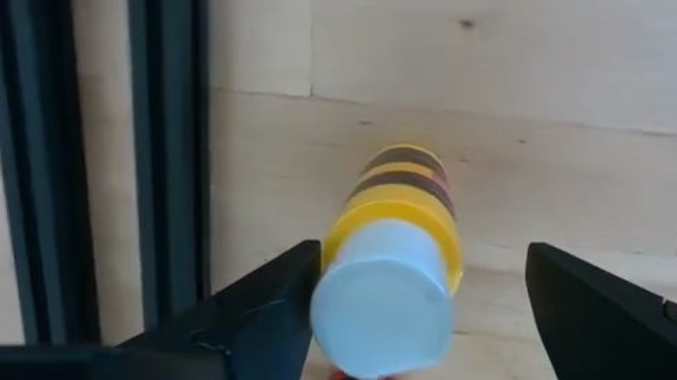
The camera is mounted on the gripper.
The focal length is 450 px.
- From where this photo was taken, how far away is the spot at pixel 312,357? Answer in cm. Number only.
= 20.6
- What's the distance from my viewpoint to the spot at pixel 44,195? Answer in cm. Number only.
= 18.6
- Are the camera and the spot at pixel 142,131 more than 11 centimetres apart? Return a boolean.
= True
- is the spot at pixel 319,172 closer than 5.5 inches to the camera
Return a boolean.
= False
